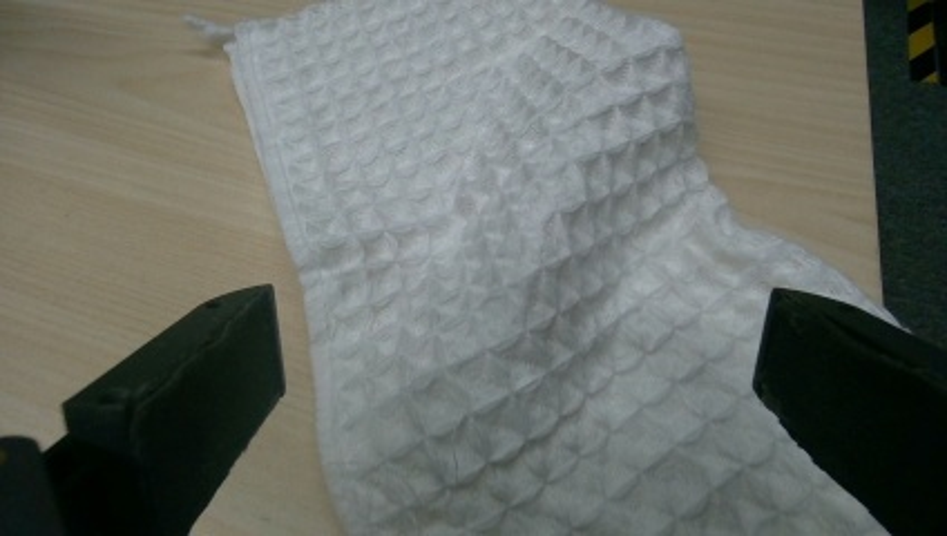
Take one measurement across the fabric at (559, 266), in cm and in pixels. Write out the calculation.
True span ≈ 14.9 cm
Opposite edges: (298, 266), (825, 266)
Span in the image = 825 − 298 = 527 px
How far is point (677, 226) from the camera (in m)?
0.150
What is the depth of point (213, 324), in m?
0.071
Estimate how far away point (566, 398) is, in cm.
12.3
